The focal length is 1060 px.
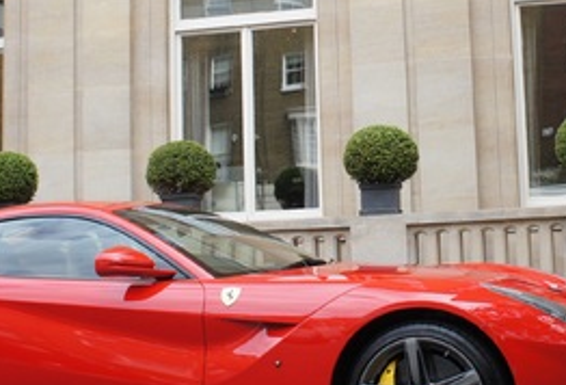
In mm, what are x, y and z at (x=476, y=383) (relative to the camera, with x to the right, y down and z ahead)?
(833, 826, 4582)

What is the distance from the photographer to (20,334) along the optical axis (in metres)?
5.38

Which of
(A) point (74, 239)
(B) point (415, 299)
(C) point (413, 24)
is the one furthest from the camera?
(C) point (413, 24)

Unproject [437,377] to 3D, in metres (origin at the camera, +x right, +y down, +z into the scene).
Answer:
(0.68, 0.81, 4.68)

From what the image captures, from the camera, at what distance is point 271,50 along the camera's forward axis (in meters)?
12.9

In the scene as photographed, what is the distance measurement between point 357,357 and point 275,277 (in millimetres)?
607

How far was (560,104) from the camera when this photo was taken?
11.7m

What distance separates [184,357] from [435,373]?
117cm

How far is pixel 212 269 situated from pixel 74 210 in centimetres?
92

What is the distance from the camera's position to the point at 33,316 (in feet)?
17.7

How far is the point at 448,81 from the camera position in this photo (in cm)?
1164

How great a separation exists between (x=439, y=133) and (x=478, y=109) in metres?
0.53

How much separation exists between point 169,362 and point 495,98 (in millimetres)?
7426

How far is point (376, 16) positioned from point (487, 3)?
127cm

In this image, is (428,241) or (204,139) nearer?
(428,241)

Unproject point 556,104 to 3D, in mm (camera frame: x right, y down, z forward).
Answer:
(3081, -980, 11726)

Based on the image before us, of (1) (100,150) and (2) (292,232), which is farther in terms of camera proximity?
(1) (100,150)

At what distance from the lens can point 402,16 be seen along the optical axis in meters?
11.9

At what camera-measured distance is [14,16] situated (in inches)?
546

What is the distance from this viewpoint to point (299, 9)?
12784mm

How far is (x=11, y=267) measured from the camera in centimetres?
566

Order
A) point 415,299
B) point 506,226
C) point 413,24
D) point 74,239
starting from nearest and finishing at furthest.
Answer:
point 415,299 < point 74,239 < point 506,226 < point 413,24

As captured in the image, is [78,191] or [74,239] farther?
[78,191]
